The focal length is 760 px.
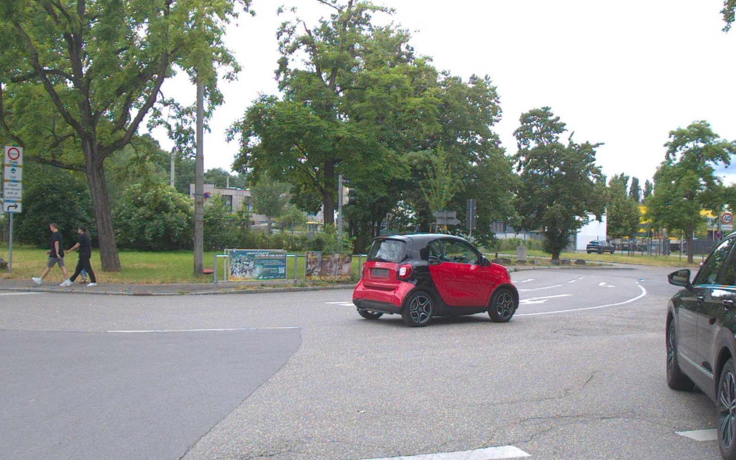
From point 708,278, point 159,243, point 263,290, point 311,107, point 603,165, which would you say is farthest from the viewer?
point 603,165

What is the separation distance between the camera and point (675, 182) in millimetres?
70907

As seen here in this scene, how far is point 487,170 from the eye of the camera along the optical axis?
160ft

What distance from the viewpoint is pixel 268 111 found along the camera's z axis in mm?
28721

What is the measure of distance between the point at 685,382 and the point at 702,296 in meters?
1.16

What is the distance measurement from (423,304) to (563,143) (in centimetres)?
5082

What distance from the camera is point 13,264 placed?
90.8ft

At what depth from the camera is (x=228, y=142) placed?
94.8ft

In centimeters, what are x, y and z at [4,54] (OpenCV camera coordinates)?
(-1053, -486, 2194)

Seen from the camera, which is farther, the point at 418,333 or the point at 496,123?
the point at 496,123

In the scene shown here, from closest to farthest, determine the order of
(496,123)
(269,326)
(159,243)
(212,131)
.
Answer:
(269,326), (212,131), (159,243), (496,123)

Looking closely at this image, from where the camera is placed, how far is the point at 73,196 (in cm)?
4337

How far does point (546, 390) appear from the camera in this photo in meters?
7.48

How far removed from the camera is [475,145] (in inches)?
1976

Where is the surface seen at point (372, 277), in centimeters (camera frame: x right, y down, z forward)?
(8, 76, 1272)

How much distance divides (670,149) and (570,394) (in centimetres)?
7127

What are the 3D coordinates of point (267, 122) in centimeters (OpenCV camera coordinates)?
(-387, -392, 2894)

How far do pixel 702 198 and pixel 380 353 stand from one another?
6946 centimetres

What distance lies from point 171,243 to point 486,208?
20.4 meters

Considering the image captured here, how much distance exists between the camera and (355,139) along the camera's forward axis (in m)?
29.3

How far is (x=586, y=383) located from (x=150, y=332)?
21.8 feet

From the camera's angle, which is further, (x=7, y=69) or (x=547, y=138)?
(x=547, y=138)

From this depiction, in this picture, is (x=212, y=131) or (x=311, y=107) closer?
(x=212, y=131)
